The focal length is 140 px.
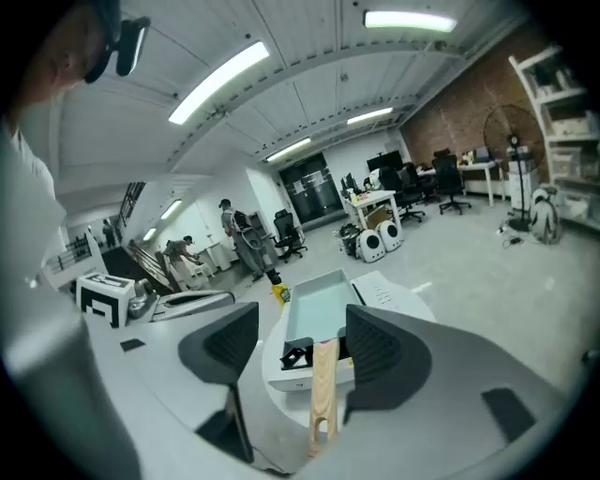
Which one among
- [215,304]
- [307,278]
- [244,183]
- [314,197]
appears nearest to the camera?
[215,304]

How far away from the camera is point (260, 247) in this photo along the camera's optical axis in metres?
2.79

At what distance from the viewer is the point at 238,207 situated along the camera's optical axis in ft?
10.49

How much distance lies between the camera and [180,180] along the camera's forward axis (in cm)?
262.8

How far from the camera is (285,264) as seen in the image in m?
2.98

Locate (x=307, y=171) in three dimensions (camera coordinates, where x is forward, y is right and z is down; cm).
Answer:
(466.1, 21.7, -233.2)

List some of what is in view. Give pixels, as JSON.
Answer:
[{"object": "pan", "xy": [323, 306]}, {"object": "handle", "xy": [323, 381]}]

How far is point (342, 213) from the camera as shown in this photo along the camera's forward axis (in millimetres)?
4790

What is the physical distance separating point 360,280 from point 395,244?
5.623 feet

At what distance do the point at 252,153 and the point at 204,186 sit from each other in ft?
5.04

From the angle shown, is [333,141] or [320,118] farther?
[333,141]

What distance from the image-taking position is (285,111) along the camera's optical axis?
6.980ft

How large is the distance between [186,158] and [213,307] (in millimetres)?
3286

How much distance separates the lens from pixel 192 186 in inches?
128.05

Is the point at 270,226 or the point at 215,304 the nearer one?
the point at 215,304

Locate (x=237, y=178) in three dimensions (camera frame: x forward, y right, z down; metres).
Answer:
(3.019, -1.471, -1.393)

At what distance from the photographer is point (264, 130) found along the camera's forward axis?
2.54m

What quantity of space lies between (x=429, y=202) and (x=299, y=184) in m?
3.95
